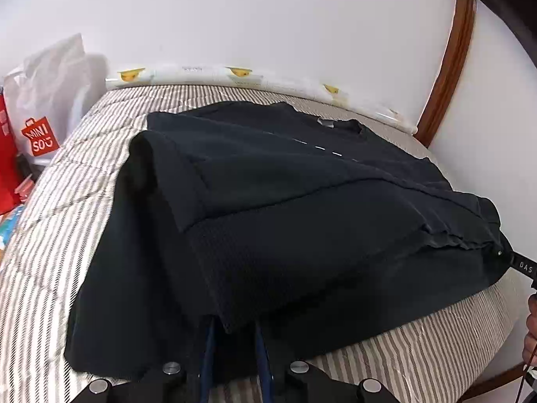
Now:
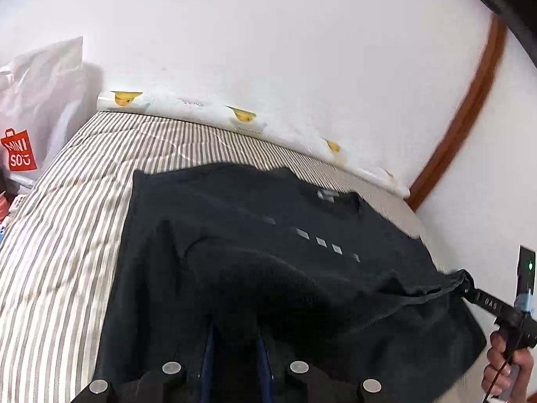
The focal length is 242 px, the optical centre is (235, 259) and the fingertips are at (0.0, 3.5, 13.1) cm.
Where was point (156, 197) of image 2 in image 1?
[169, 125]
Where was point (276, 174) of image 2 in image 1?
[274, 107]
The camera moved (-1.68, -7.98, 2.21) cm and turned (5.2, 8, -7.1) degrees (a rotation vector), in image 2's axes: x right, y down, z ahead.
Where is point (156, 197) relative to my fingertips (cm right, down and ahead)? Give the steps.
Same point in image 1: (169, 125)
Lens distortion: too large to triangulate
Estimated depth ~ 20.7 cm
Right of the camera ~ -7.2 cm
Down from the camera ~ -5.7 cm
Offset = (right, down, depth) - fingertips = (-7.2, -5.7, 20.7) - (0.0, 3.5, 13.1) = (-7.2, -9.2, 7.6) cm
Between the fingers? no
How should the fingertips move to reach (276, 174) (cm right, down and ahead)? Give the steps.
Same point in image 1: (274, 107)
Lens distortion: too large to triangulate
Estimated depth ~ 32.0 cm
Right of the camera ~ 5.7 cm
Down from the camera ~ -11.9 cm
Offset = (right, down, depth) - fingertips = (5.7, -11.9, 32.0) - (0.0, 3.5, 13.1) = (5.7, -15.4, 18.9) cm
Between the fingers? no
